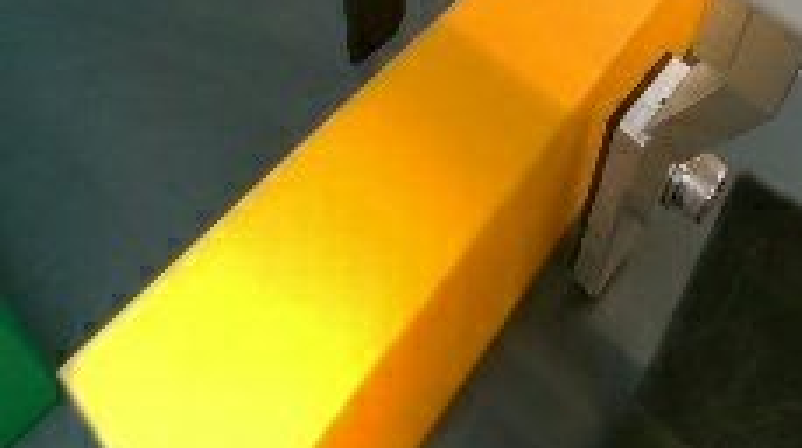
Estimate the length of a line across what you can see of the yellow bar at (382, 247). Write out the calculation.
Physical size ~ 5.4 cm
Edge pixels: (274, 173), (499, 327)
Size in the image = sqrt((499 - 274)**2 + (327 - 173)**2) = 273 px
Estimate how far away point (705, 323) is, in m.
0.104
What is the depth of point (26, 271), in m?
0.138
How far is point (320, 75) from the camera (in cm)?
17.4
